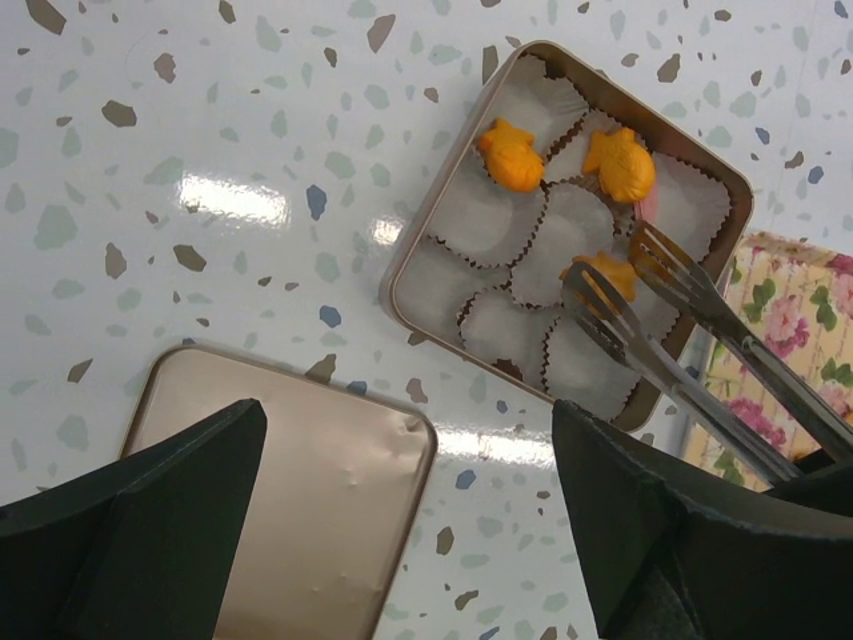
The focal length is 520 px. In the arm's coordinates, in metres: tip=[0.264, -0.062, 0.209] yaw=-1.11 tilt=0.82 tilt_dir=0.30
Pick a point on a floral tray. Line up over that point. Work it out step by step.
Floral tray: pixel (789, 290)
Spot straight below the gripper: (364, 349)
Offset right in the image ≈ 0.329 m
Offset up in the image ≈ 0.044 m
Image right, in the arm's axes = (cos(yaw), sin(yaw)) = (cos(-1.11), sin(-1.11)) = (0.445, -0.896)
Image up, in the arm's axes = (-sin(yaw), cos(yaw)) = (0.896, 0.445)
Move = offset right × image right + offset up × image up = 0.329 × (0.445, -0.896) + 0.044 × (0.896, 0.445) = (0.186, -0.275) m
New position = tip + move = (0.264, -0.062) + (0.186, -0.275) = (0.450, -0.337) m
Distance to move = √(0.186² + (-0.275)²) = 0.332 m
Lined up already (within 0.02 m)? 0.332 ≥ 0.02, so no
